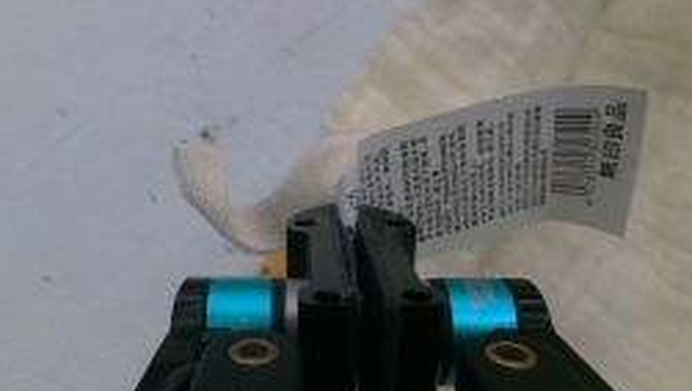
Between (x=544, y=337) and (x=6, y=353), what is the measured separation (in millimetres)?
142

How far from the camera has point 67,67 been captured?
21.5 cm

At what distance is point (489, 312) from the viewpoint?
78mm

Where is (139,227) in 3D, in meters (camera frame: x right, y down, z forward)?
(-0.061, 0.009, 0.172)

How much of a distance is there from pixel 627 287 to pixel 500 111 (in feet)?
0.21

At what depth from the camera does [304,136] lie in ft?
0.61

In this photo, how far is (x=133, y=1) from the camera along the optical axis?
232mm

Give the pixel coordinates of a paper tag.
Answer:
(508, 155)

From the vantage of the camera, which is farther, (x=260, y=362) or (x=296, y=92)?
(x=296, y=92)

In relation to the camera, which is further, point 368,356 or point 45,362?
point 45,362

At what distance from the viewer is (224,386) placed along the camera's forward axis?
0.06m

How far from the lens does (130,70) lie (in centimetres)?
21.0

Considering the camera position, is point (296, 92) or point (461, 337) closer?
point (461, 337)

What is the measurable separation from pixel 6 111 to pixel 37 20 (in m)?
0.05

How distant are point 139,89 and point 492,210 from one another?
13.7cm

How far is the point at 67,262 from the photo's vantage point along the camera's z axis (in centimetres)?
16.8

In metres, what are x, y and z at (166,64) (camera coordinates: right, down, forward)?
(-0.064, -0.046, 0.210)

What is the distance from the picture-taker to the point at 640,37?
7.61 inches
